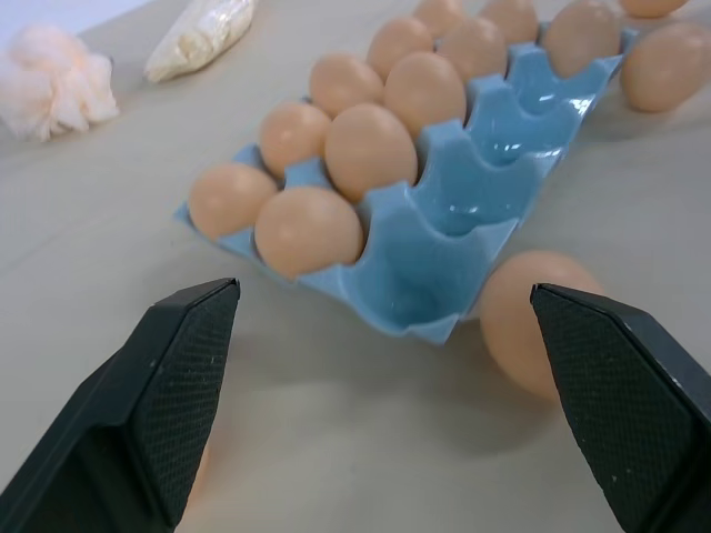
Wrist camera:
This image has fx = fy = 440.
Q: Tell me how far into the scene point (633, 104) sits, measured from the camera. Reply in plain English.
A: Relative to the camera, point (633, 104) sits at a depth of 244 mm.
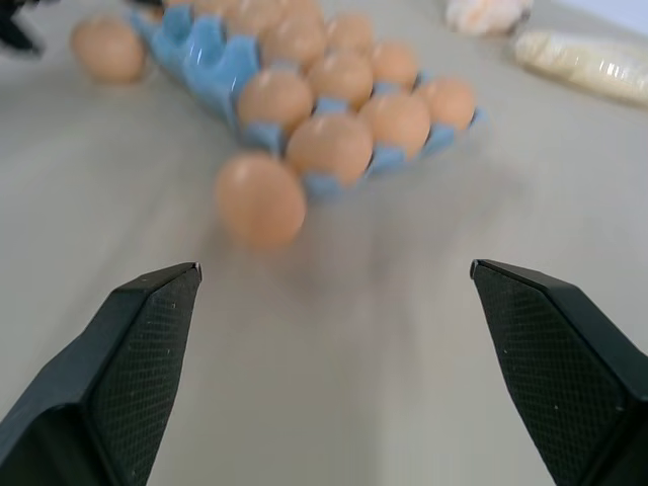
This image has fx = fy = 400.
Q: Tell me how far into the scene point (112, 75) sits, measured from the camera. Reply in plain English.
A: Relative to the camera, point (112, 75) sits at a depth of 278 mm.
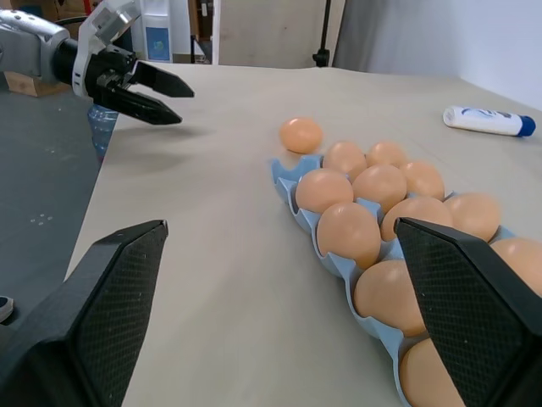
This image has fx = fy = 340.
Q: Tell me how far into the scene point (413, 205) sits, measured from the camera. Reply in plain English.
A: Relative to the camera, point (413, 205) sits at a depth of 233 mm.
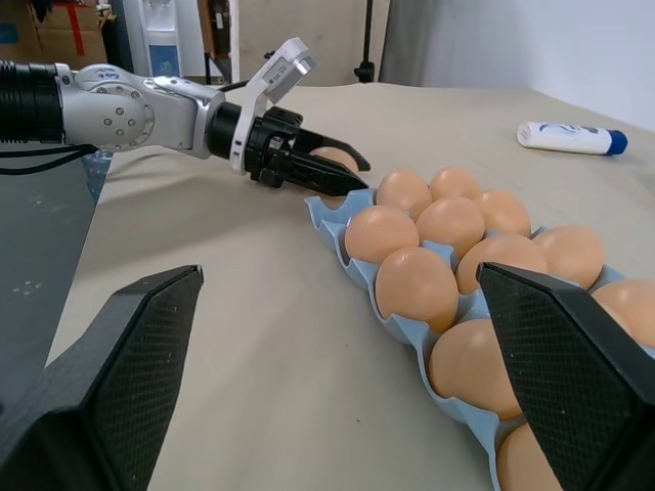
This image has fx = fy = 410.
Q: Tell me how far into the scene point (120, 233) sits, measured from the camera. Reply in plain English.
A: Relative to the camera, point (120, 233) sits at a depth of 291 mm.
